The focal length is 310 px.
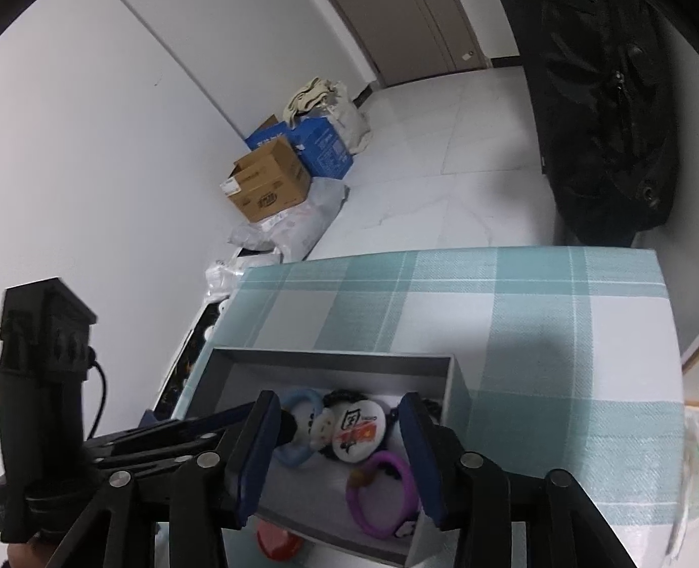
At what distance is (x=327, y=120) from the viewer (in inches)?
49.24

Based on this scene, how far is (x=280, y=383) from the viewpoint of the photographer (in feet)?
0.777

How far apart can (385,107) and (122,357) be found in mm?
1946

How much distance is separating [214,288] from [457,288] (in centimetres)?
103.4

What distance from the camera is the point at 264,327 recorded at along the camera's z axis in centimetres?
30.6

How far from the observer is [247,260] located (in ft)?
3.581

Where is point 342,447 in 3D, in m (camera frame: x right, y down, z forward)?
(-0.004, 0.101, 0.174)

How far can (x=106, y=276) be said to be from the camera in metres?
0.793

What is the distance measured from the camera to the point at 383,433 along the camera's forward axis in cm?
16.4

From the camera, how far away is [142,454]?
0.320ft

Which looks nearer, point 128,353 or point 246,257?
point 128,353

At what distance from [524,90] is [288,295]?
5.782ft

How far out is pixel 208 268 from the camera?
3.654 ft

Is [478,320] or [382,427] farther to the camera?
[478,320]

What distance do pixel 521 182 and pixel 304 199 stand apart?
758 mm

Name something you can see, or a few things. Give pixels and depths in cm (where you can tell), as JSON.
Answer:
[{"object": "light blue ring", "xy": [297, 397]}, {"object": "grey box", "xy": [456, 390], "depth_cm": 13.1}, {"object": "white round badge", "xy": [355, 433], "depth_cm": 17.4}, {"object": "red badge", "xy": [276, 539], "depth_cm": 15.2}, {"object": "purple bracelet", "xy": [383, 494]}]

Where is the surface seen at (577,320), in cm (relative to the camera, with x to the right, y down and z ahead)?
(15.1, 2.0, 16.5)

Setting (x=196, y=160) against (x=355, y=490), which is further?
(x=196, y=160)
